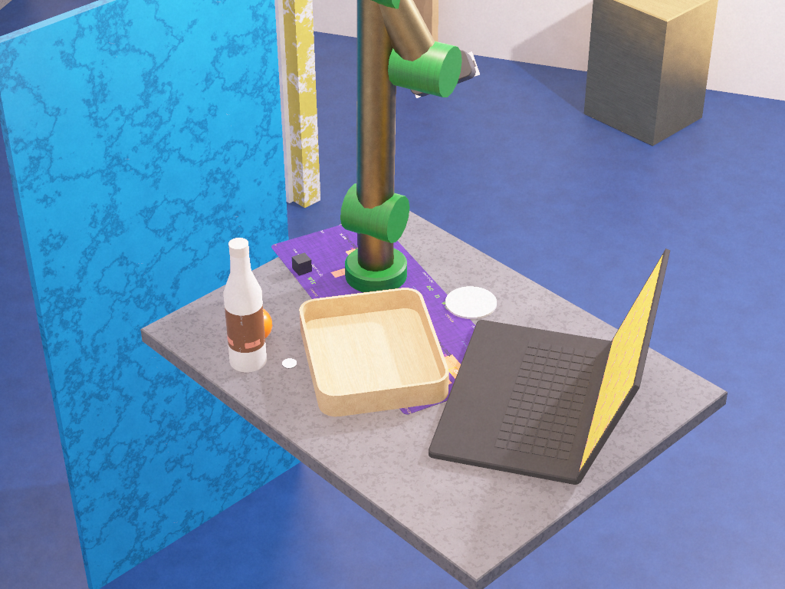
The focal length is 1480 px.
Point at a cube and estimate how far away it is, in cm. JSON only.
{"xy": [301, 264], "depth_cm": 256.9}
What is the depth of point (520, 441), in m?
2.218
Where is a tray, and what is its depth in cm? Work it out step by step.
Pixel: (372, 352)
Edges: (307, 360), (439, 342)
Span in pixels = √((439 − 307)² + (360 − 342)²) = 133 px
Real span ≈ 21.6 cm
Distance from the camera = focal length × real span / span in pixels = 1480 × 21.6 / 133 = 240.4 cm
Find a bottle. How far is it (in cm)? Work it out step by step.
Pixel: (244, 311)
Edges: (225, 306), (262, 303)
Span in pixels = √((262 − 225)² + (306 − 303)²) = 37 px
Real span ≈ 5.8 cm
Distance from the camera = focal length × real span / span in pixels = 1480 × 5.8 / 37 = 232.0 cm
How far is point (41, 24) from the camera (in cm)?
246.3
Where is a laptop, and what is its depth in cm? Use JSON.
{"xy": [545, 393], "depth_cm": 230.4}
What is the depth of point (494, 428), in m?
2.241
